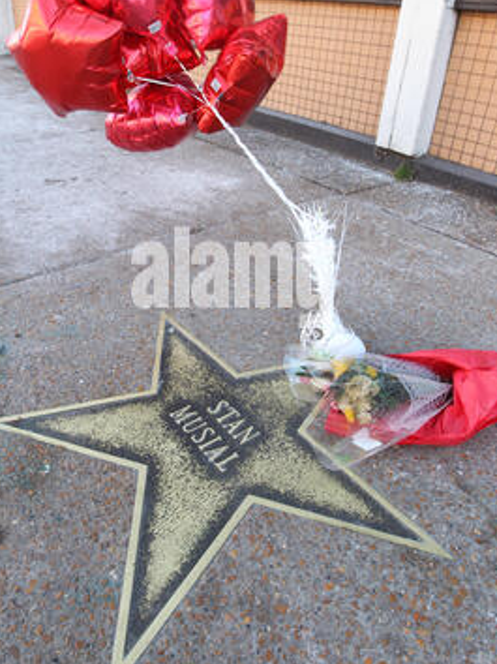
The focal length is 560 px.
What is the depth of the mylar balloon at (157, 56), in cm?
214.3
